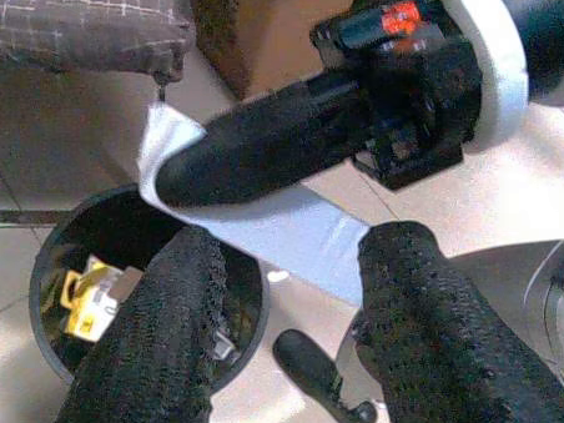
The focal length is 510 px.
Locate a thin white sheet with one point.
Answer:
(271, 226)

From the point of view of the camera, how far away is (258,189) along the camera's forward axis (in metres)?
0.162

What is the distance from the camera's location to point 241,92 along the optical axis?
36.90 inches

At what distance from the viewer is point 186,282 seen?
7.7 centimetres

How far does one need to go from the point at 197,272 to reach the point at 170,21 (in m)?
0.430

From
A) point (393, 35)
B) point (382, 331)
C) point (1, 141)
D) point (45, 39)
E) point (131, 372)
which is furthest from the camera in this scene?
point (1, 141)

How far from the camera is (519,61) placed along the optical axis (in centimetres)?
14.3

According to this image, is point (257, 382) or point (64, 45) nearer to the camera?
point (64, 45)

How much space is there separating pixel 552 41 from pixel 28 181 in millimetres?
797

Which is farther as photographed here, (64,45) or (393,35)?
(64,45)

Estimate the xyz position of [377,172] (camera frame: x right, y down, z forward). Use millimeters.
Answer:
(31, -13, 169)

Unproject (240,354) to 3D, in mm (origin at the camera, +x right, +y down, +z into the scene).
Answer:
(-46, 158, 560)

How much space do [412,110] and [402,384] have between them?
0.320 ft

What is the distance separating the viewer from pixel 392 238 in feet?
0.313

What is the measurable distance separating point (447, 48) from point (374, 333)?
0.283 ft

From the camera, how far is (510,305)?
306mm

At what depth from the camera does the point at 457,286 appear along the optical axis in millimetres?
77

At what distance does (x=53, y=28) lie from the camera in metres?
0.428
